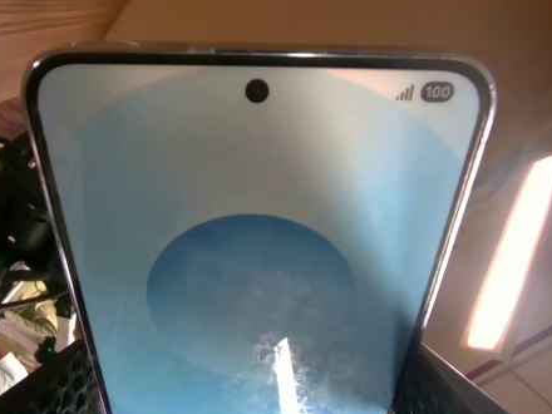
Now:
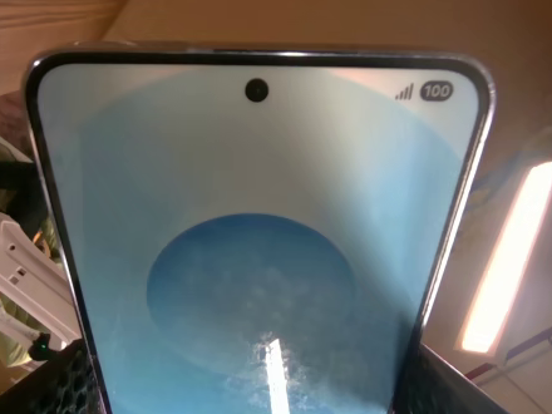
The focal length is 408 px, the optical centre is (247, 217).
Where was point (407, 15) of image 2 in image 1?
[405, 13]
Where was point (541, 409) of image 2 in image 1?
[549, 405]
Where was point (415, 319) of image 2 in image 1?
moved
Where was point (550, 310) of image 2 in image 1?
out of view
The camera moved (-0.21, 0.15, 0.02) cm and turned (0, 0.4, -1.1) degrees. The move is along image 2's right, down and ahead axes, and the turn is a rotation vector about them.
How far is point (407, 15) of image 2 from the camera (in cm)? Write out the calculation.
Match in image 1: (405, 13)
Lens distortion: small
Corrected for the turn = (405, 13) rotated by (0, -0.4, 1.1) degrees = (406, 17)
Disparity in y = 17 - 15 = 2 px, too small to triangulate
Estimated depth ≈ 75.0 cm
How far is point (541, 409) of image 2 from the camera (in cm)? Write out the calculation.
Match in image 1: (549, 405)
Lens distortion: small
Corrected for the turn = (549, 405) rotated by (0, -0.4, 1.1) degrees = (541, 410)
Disparity in y = 410 - 409 = 1 px, too small to triangulate
Estimated depth ≈ 195.4 cm
